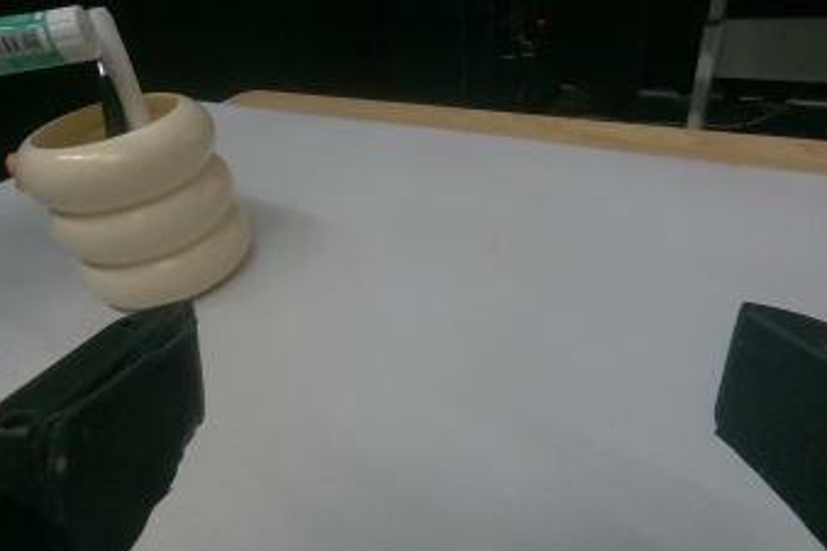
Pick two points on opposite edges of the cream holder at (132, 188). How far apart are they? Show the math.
Physical size ≈ 9.5 cm
Edge pixels: (55, 231), (228, 170)
Apparent size = √((228 - 55)² + (231 - 170)²) = 183 px
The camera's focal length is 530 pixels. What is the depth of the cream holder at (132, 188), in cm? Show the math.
Depth = focal length × physical size / apparent size = 530 × 9.5 / 183 = 27.5 cm
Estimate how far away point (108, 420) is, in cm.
6.3
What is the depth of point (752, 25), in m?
1.35
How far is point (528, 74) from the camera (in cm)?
184.1
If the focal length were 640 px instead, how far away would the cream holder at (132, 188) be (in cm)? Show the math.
Depth = focal length × physical size / apparent size = 640 × 9.5 / 183 = 33.2 cm
